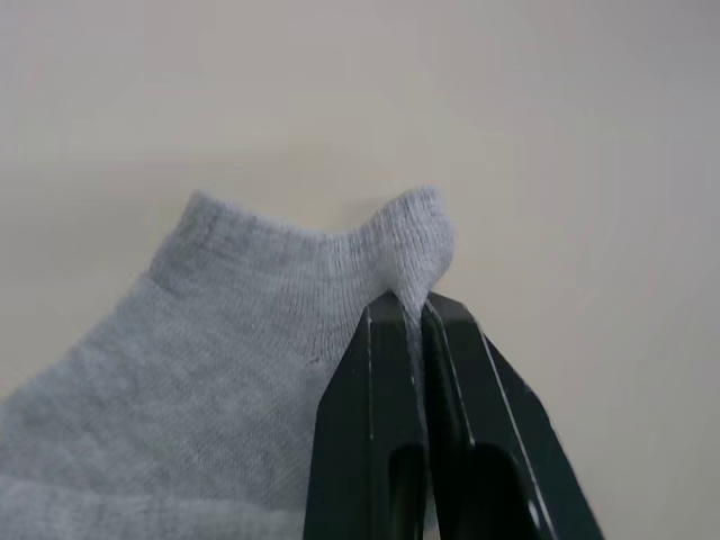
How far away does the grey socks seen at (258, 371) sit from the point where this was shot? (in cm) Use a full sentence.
In this image, the depth of the grey socks seen at (258, 371) is roughly 9.3 centimetres.
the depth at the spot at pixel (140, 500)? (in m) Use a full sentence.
The range from the camera to the spot at pixel (140, 500) is 0.079 metres.
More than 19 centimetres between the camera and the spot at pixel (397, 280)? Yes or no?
No
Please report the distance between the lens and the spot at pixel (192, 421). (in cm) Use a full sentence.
The distance from the camera to the spot at pixel (192, 421) is 8.7 centimetres.
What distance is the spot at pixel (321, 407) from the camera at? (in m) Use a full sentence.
The camera is separated from the spot at pixel (321, 407) by 0.064 metres.
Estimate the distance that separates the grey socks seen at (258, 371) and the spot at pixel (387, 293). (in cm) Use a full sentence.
The real-world distance between the grey socks seen at (258, 371) and the spot at pixel (387, 293) is approximately 3.2 centimetres.
